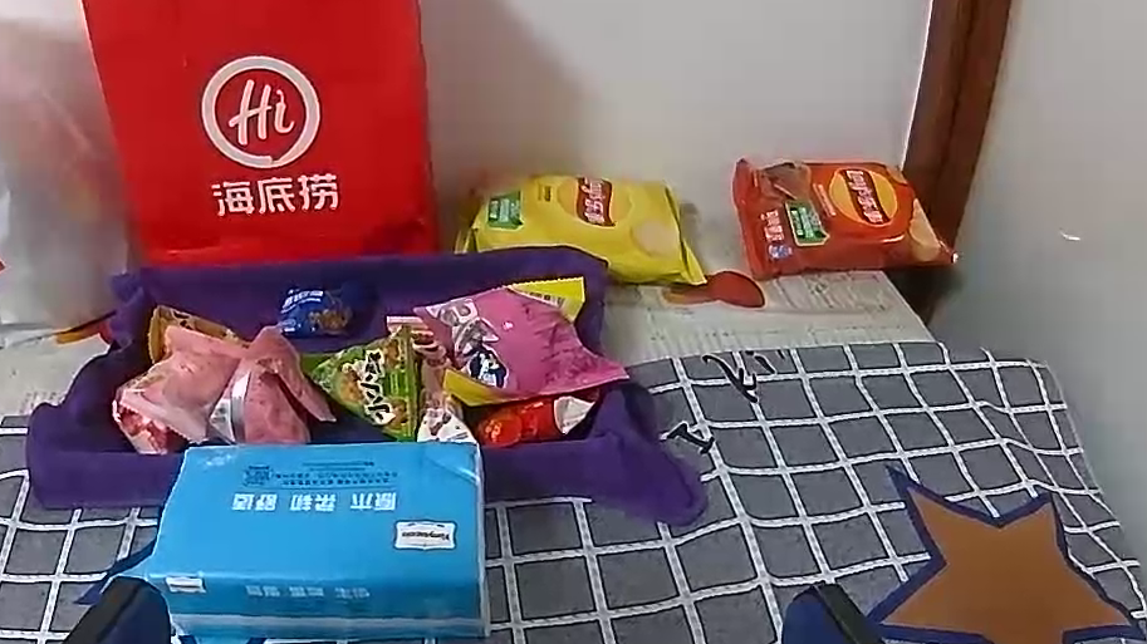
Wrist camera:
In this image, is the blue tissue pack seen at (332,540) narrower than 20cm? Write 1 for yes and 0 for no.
1
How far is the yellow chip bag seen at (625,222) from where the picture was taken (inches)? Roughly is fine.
Approximately 23in.
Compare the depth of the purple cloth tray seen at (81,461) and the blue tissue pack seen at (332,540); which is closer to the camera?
The blue tissue pack.
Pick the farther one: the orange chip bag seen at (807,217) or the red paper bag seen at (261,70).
The orange chip bag.
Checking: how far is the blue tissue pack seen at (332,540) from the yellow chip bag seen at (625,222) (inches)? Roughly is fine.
Approximately 14in.
